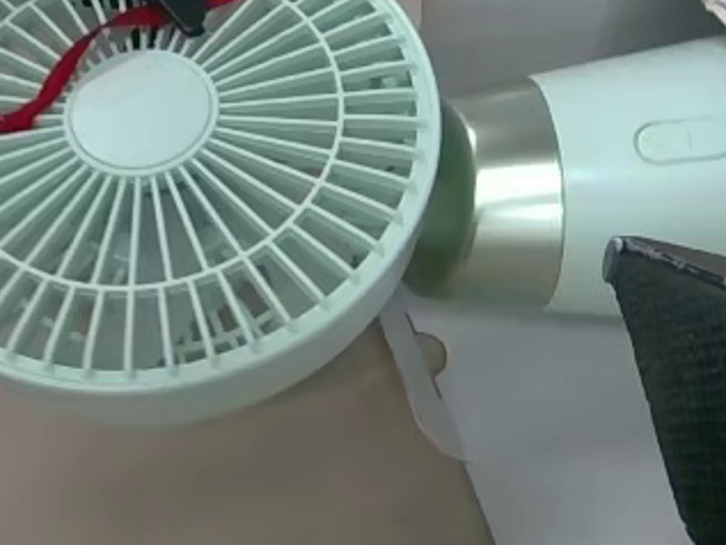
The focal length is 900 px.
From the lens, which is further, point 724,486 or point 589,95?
point 589,95

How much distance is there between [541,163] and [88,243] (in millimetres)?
115

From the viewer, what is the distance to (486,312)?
28.2 centimetres

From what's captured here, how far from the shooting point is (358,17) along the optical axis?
232mm

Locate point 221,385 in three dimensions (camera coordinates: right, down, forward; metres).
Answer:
(-0.030, 0.024, 0.192)

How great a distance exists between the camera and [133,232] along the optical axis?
0.670 ft

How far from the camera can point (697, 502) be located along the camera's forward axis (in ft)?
0.298

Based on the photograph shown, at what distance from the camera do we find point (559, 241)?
0.794 feet

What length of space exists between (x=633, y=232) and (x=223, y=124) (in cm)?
10.7

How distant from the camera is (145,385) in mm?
186

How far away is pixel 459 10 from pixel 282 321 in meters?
0.141

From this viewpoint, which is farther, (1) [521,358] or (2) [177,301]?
(1) [521,358]

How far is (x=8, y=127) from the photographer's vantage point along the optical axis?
0.220 metres

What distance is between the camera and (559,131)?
0.775 ft

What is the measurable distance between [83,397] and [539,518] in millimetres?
127

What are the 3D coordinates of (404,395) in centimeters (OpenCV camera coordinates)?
(1.1, 3.5, 26.9)

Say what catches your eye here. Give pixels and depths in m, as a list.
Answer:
- fan (154, 163): 0.215 m
